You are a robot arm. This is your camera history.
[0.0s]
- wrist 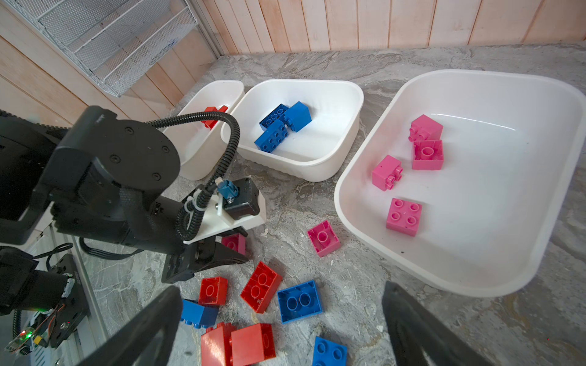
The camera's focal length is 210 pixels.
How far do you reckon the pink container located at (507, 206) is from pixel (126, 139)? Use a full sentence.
The pink container located at (507, 206) and pixel (126, 139) are 37.2 cm apart.
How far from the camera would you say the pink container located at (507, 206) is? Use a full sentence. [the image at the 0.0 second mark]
The estimated depth of the pink container located at (507, 206) from the camera is 22.2 cm.
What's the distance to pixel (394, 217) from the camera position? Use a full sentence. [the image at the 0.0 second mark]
The distance between the camera and pixel (394, 217) comes out to 24.5 cm.
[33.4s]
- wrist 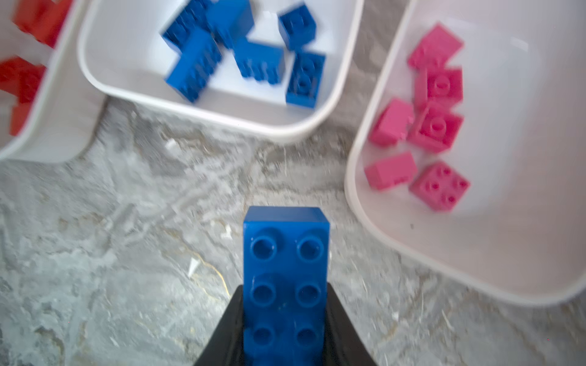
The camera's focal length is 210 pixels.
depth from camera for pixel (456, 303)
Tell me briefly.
The distance from the camera to pixel (456, 303) is 18.8 cm.
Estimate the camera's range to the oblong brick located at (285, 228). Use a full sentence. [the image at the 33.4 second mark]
Measured from the camera, the oblong brick located at (285, 228) is 7.2 cm away.
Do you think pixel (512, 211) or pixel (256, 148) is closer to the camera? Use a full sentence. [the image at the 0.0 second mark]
Weighing pixel (512, 211) against pixel (256, 148) for camera distance, the nearer is pixel (512, 211).
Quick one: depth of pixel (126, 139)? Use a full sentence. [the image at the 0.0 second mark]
From where the picture was taken, pixel (126, 139) is about 15.0 cm away.
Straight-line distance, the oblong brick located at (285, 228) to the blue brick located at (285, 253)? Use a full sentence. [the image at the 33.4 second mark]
The distance from the oblong brick located at (285, 228) to the blue brick located at (285, 253) is 0.9 cm.
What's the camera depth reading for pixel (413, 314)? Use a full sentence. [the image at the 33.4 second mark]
Relative to the camera, pixel (413, 314) sits at a depth of 19.1 cm.
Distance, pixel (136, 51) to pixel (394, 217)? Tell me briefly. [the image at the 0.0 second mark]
Pixel (136, 51) and pixel (394, 217) sit about 72.3 cm from each other.
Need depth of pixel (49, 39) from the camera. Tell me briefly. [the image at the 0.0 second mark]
Pixel (49, 39) is at a depth of 46.5 cm.
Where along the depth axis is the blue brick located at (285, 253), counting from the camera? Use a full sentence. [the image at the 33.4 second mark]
The blue brick located at (285, 253) has a depth from the camera of 7.3 cm.
